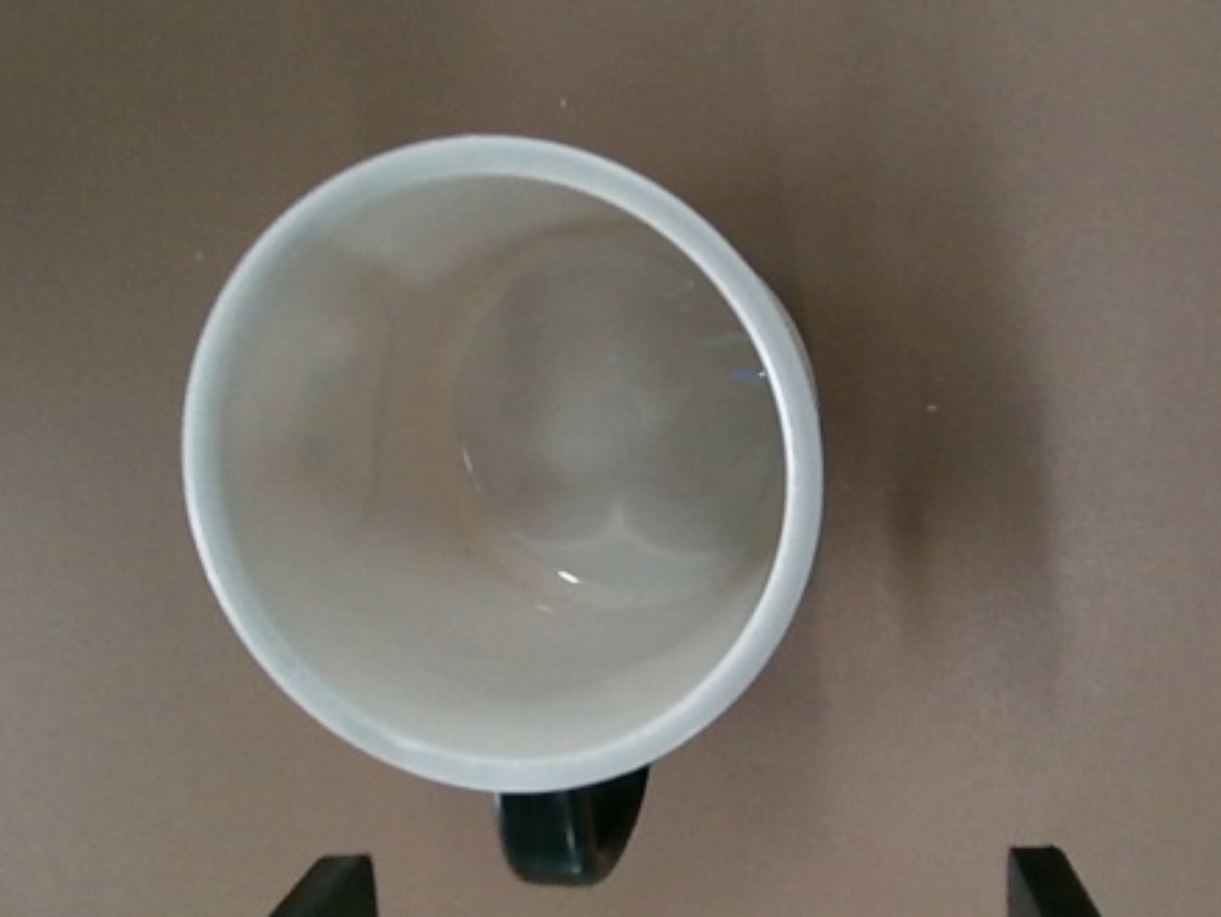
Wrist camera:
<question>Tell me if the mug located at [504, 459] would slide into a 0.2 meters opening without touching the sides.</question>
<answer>Yes</answer>
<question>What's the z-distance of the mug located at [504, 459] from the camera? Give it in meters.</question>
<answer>0.242 meters</answer>
